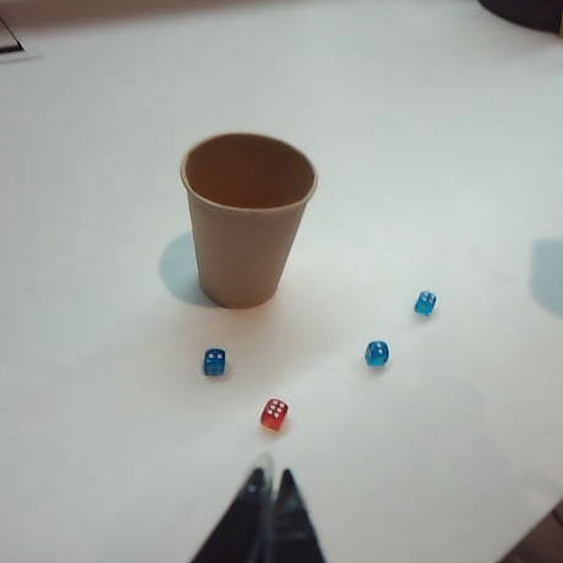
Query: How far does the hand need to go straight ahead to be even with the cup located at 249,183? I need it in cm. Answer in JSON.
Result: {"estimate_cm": 27.3}
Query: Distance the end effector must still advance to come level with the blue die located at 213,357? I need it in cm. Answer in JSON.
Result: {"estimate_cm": 19.0}
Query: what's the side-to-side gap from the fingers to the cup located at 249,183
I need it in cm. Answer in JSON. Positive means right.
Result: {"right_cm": -4.2}
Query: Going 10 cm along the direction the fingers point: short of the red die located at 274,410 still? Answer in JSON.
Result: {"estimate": true}
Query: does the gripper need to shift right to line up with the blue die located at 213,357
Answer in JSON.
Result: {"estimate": false}
